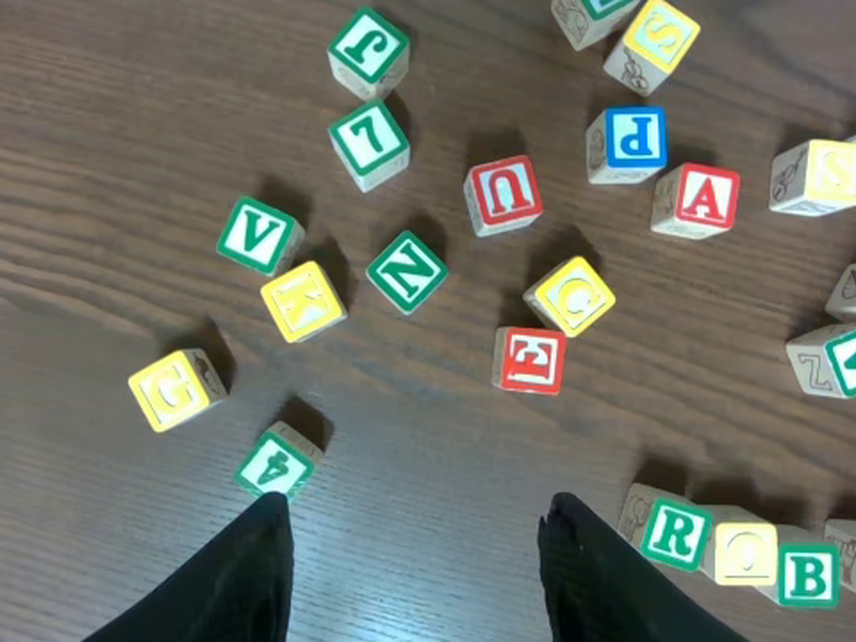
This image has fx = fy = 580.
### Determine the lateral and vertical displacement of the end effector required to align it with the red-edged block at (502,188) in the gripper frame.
1.7 in right, 0.3 in up.

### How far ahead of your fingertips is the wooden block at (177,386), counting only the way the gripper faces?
About 6.4 in.

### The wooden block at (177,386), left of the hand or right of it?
Left.

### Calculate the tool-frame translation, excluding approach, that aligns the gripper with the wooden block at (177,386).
4.4 in left, 3.0 in down.

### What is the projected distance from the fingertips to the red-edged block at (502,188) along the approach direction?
About 8.3 in.

